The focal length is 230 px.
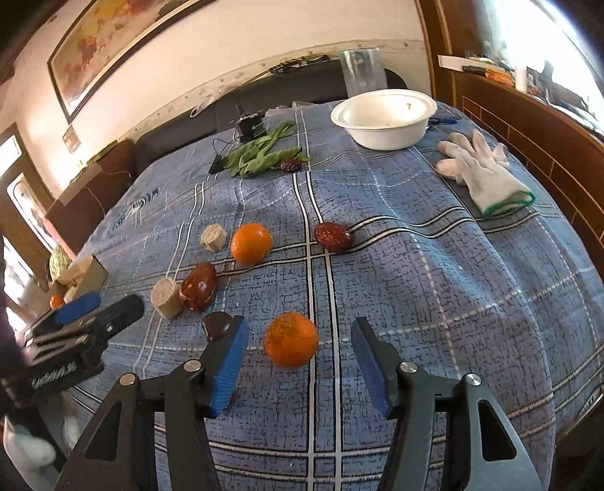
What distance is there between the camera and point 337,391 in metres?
0.114

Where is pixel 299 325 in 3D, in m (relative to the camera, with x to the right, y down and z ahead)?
(0.001, 0.035, 0.124)

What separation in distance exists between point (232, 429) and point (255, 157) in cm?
36.2

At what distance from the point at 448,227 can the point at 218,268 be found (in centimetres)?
20.1

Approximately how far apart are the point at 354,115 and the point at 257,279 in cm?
28.2

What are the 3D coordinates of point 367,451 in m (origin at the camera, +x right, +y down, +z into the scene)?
(0.036, 0.098, 0.086)

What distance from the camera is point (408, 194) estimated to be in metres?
0.198

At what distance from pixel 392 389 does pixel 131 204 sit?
593mm

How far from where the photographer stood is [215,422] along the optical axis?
114mm

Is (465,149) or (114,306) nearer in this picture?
(114,306)

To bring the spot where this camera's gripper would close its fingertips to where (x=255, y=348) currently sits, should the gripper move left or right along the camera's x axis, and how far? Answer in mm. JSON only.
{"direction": "left", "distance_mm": 30}

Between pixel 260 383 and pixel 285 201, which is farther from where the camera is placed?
pixel 285 201

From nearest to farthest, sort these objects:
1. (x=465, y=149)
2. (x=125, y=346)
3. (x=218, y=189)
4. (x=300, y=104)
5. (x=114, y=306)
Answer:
(x=114, y=306)
(x=125, y=346)
(x=465, y=149)
(x=218, y=189)
(x=300, y=104)

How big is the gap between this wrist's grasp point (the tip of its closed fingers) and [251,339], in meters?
0.043

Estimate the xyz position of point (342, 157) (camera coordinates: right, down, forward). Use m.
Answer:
(0.056, -0.130, 0.269)

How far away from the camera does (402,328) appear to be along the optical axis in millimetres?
126

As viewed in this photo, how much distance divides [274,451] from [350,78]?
1.662 ft

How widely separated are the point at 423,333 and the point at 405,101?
33.0 cm

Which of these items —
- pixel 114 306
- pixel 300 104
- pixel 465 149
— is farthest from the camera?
pixel 300 104

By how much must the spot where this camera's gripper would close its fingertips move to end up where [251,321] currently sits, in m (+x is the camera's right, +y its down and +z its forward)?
(-0.035, 0.007, 0.031)

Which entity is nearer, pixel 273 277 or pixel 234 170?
pixel 273 277

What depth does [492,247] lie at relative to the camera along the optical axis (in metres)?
0.122

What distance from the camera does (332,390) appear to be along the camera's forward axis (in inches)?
4.52

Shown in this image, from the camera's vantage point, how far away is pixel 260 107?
3.430 feet

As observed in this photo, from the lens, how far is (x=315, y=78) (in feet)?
3.065

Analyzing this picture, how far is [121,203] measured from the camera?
0.476m

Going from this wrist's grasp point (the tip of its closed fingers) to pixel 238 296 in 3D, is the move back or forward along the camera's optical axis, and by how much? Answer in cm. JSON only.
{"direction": "forward", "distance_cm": 4.8}
